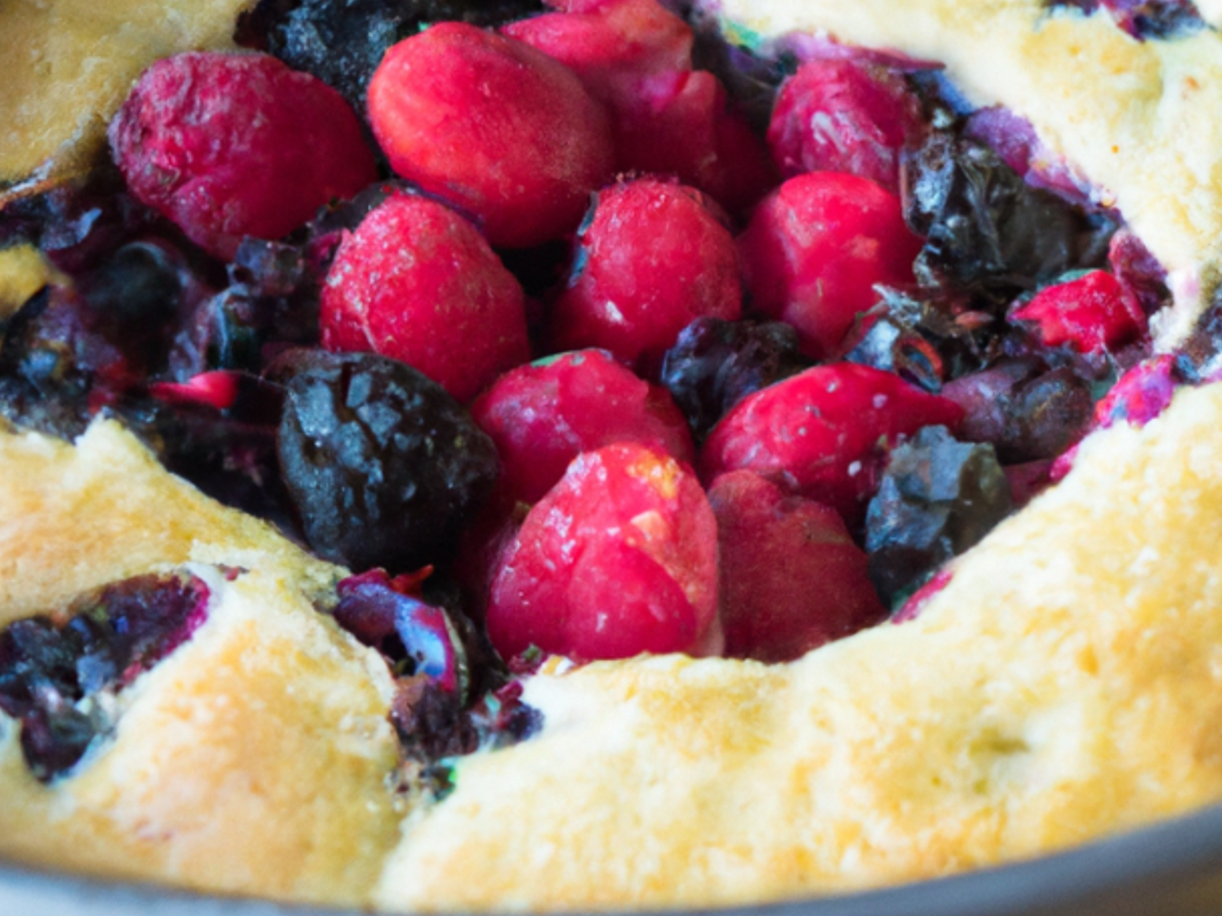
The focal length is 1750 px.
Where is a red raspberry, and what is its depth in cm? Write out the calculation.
Location: (236, 145)
Edge pixels: (107, 131), (373, 162)
Span in the image = sqrt((373 - 107)^2 + (162 - 131)^2) = 268 px
Actual span ≈ 2.0 cm
Distance = focal length * actual span / span in the image = 1750 * 2.0 / 268 = 13.1 cm
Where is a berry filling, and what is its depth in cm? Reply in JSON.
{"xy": [691, 333], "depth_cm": 12.7}
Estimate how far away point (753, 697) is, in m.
0.105
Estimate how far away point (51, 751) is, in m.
0.105
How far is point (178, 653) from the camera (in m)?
0.108
